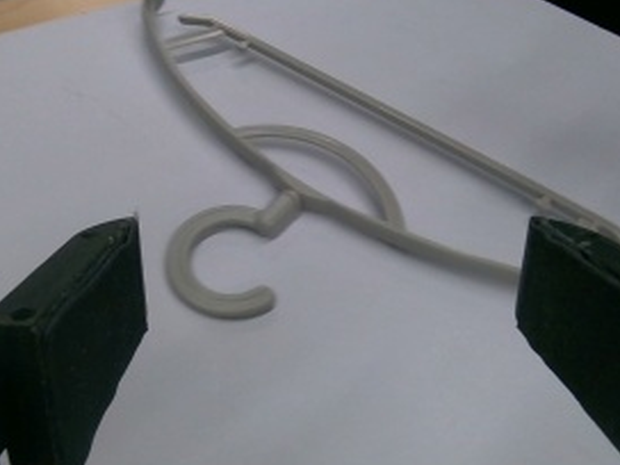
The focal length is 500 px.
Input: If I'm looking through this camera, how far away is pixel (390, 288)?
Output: around 250 millimeters
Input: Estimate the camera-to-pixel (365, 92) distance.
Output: around 354 millimeters
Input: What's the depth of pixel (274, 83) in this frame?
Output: around 345 millimeters
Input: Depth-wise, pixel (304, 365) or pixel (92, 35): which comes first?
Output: pixel (304, 365)
